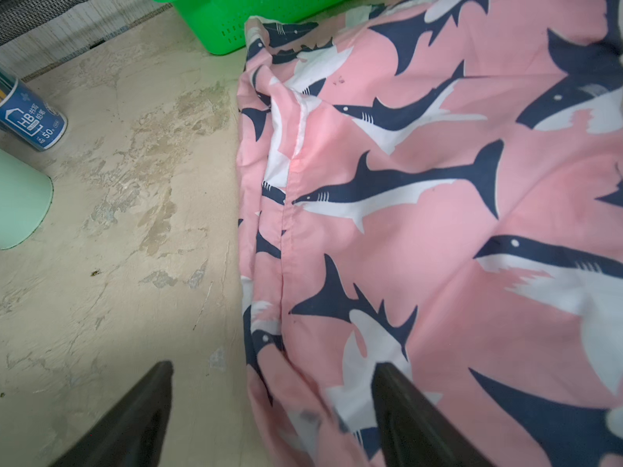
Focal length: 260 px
Estimate depth: the spot at x=196, y=23. 11.3 in.
What depth does the camera see the spot at x=454, y=225 at? 6.7 in.
What's the distance from my viewpoint to the spot at x=201, y=165? 10.8 in.
The spot at x=27, y=58 further away than the spot at x=321, y=15? Yes.
